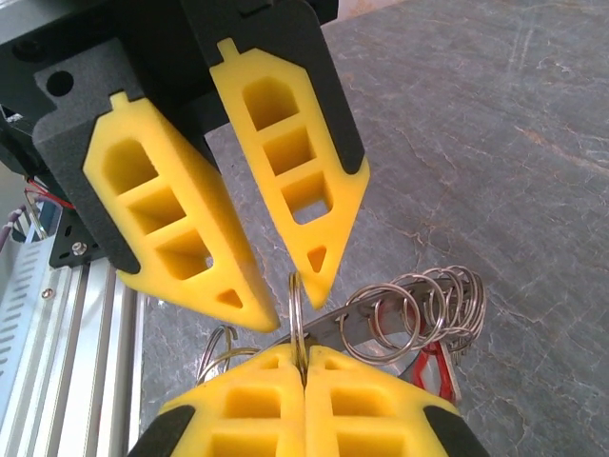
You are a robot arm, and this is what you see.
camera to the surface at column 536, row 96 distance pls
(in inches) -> About 15 in
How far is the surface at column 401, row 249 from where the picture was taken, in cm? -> About 31 cm
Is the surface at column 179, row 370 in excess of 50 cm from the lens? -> No
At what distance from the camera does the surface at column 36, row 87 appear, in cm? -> About 9 cm
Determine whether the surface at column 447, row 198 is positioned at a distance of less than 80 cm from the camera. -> Yes
